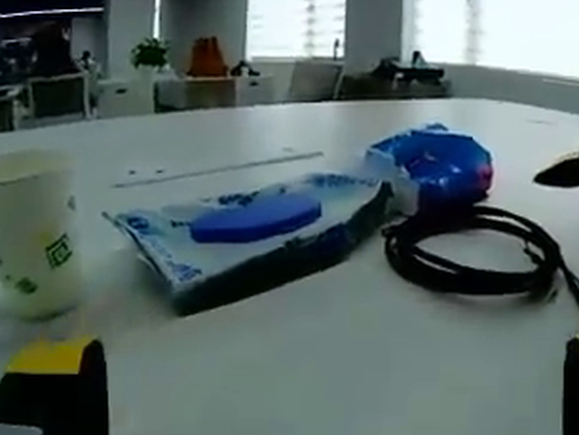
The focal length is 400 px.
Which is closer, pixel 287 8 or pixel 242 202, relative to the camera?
pixel 242 202

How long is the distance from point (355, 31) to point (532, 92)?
1.59m

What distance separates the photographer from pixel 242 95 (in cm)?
269.1

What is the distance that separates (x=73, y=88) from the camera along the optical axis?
208.3 cm

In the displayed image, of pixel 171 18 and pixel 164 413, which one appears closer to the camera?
pixel 164 413

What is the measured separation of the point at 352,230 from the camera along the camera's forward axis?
295 millimetres

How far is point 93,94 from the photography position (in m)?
2.21

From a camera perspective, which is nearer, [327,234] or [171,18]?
[327,234]

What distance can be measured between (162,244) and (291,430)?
6.52 inches

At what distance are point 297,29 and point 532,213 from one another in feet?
12.71

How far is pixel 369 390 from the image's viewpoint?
0.541ft

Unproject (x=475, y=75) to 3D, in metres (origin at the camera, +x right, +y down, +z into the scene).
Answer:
(1.176, -0.889, 2.230)

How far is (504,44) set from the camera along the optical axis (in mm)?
2058

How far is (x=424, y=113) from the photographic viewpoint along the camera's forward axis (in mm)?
998

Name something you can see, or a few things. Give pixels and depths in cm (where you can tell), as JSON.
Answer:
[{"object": "blue tissue pack", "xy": [439, 164], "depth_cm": 37.0}, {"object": "paper cup", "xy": [29, 232], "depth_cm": 17.8}, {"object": "coiled black cable", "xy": [475, 251]}]

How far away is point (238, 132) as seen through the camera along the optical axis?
0.74 meters

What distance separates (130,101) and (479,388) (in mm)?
2785

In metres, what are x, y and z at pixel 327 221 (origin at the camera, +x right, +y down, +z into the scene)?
(0.027, 0.003, 0.288)
